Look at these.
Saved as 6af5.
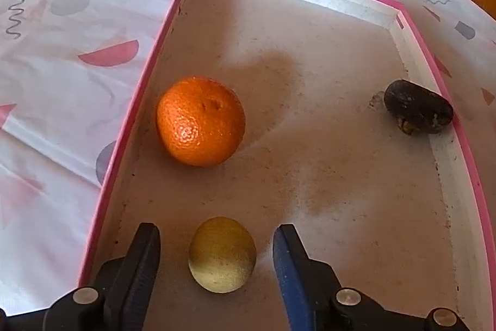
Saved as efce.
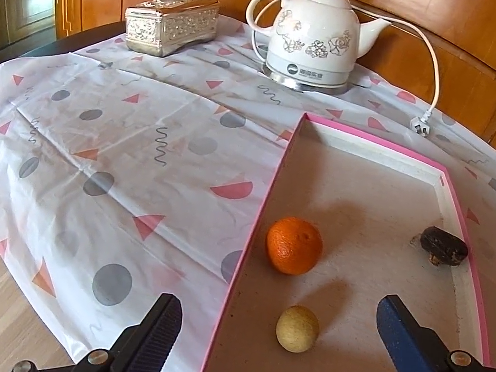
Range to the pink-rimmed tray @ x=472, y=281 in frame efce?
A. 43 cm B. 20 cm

B

